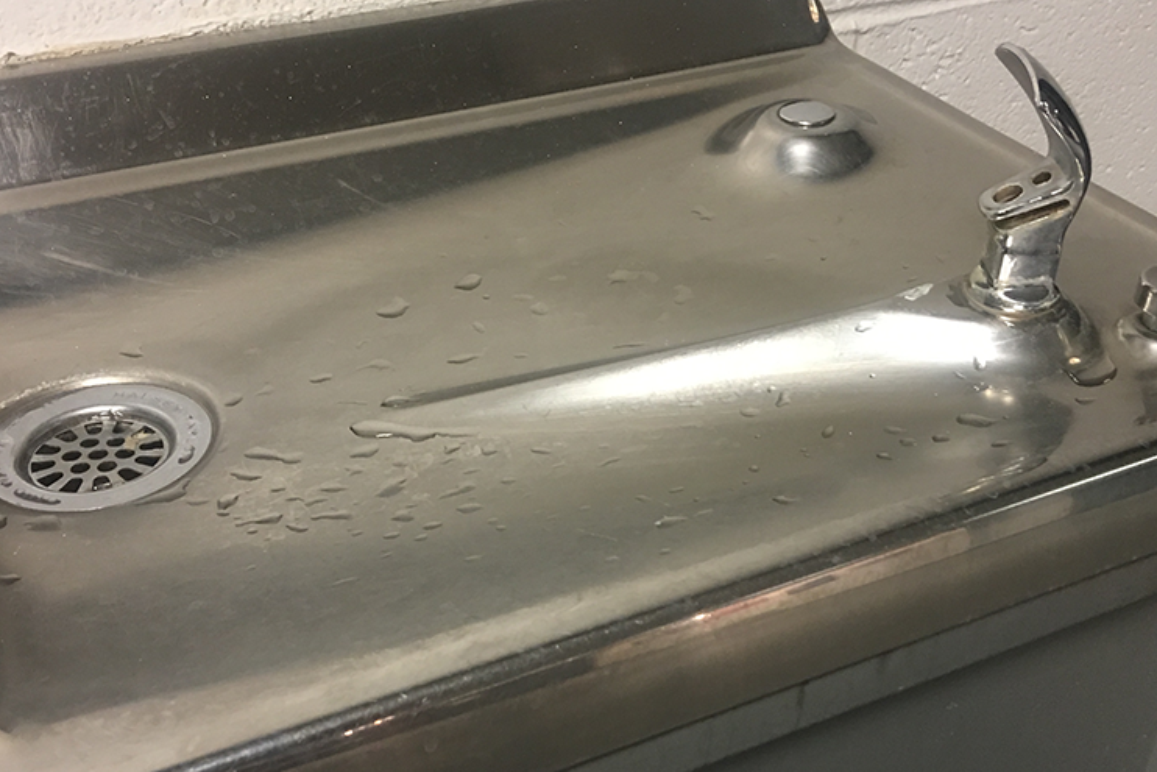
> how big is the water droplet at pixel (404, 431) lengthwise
Around 3.7 cm, longest side.
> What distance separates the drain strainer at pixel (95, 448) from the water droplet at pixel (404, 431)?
That's roughly 9.2 cm.
